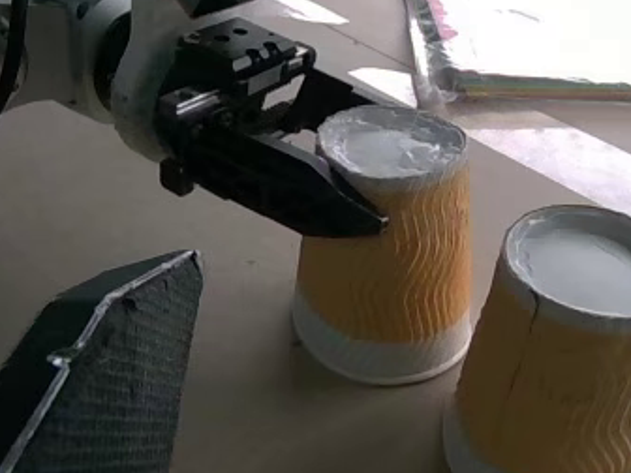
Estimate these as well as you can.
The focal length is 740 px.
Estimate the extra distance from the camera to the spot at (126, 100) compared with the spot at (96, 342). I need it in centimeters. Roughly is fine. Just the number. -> 19
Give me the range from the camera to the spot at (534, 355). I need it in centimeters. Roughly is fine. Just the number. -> 19
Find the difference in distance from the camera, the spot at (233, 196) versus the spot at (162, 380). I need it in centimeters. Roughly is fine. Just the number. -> 16
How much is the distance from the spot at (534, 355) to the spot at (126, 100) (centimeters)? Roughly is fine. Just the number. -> 17
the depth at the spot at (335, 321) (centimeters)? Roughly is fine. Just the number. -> 26
